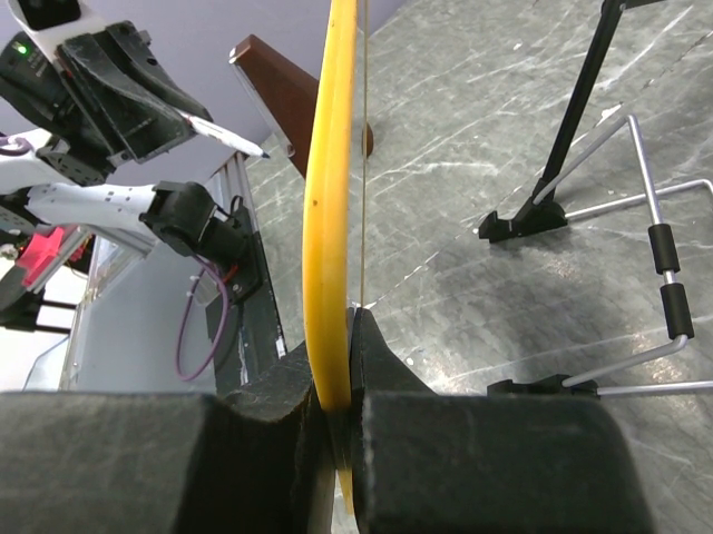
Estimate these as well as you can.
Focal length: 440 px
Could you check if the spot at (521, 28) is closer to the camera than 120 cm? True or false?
true

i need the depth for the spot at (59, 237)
138.2 cm

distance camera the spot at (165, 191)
59.3 cm

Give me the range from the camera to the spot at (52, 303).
182.2 cm

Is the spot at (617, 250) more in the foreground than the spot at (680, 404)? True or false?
false

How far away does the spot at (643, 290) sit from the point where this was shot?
31.5 cm

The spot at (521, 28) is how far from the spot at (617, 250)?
34.2 cm

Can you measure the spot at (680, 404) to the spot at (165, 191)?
59.8 cm

